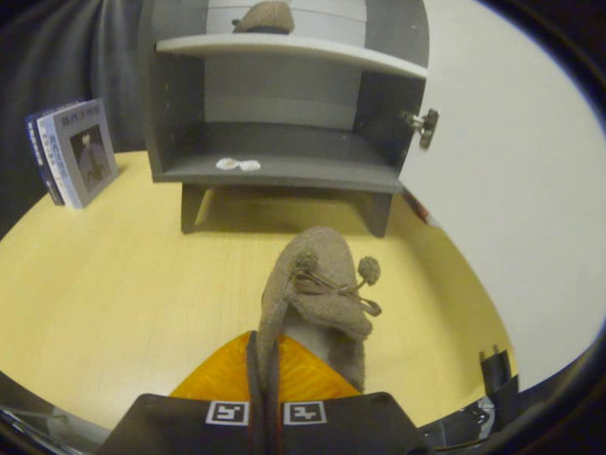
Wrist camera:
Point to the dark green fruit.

The camera can't see the dark green fruit from here.

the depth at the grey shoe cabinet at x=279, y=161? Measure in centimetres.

Looks like 33.6 cm.

